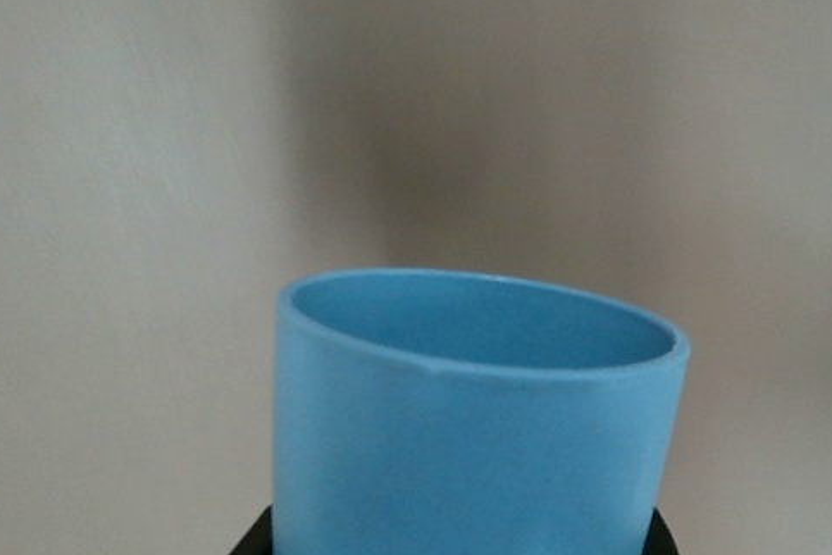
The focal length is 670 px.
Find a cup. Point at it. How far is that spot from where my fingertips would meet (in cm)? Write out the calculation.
Where the fingertips would meet: at (462, 529), depth ≈ 16.4 cm
Cup: at (474, 423), depth ≈ 10.1 cm
Ahead = object depth - fingertip depth = 10.1 - 16.4 = -6.3 cm
Right of the fingertips ≈ 0.6 cm
Down from the fingertips ≈ -4.0 cm
Straight-line distance = √(ahead² + right² + down²) = √((-6.3)² + 0.6² + (-4.0)²) = 7.5 cm
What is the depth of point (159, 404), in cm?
30.6
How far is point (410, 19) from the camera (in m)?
0.30
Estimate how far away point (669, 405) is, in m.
0.13
